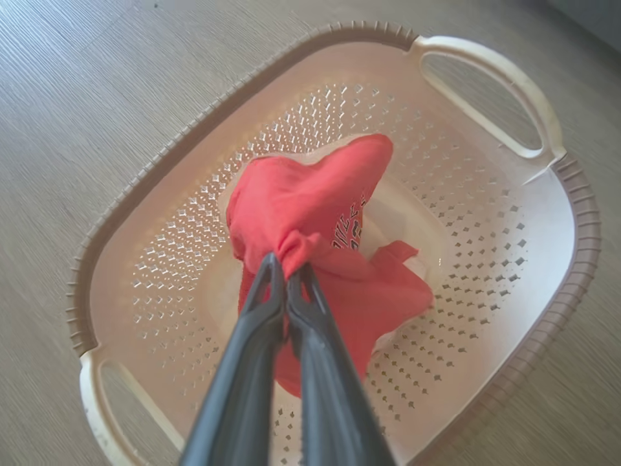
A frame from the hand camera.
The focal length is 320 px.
Operator: What's the camera's distance to the surface at (101, 39), in inches? Roughly is fine. Digits only.
Robot: 16
Operator: Find the depth of the surface at (587, 409). (in inches) Roughly is fine. Digits only.
Robot: 12
Operator: Given 3.9in, is the surface at (179, 162) nearer the camera than that?
Robot: No
Operator: closer to camera: the surface at (85, 298) or the surface at (421, 180)?
Robot: surface at (85, 298)
Operator: Let me know the depth of the surface at (269, 39). (in inches) Roughly is fine. Digits only.
Robot: 16
Operator: What's the z-distance of the surface at (30, 430) from the camera, in inches? Roughly is fine. Digits only.
Robot: 12
